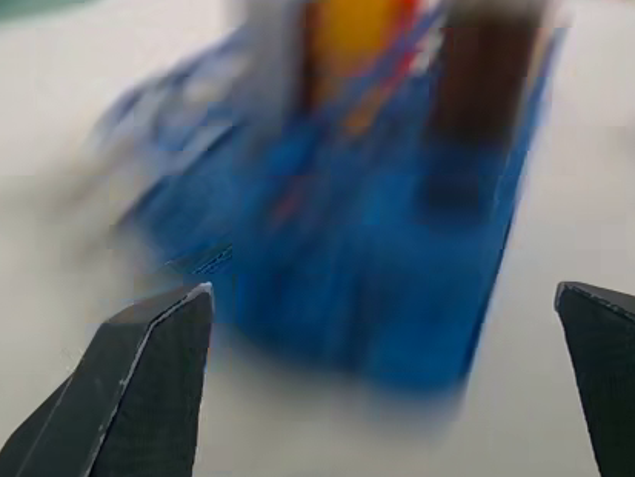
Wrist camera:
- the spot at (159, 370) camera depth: 8 cm
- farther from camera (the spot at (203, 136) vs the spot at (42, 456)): the spot at (203, 136)
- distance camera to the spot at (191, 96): 21 cm
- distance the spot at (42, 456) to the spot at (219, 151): 14 cm
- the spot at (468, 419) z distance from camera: 15 cm
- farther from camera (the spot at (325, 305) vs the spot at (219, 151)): the spot at (219, 151)
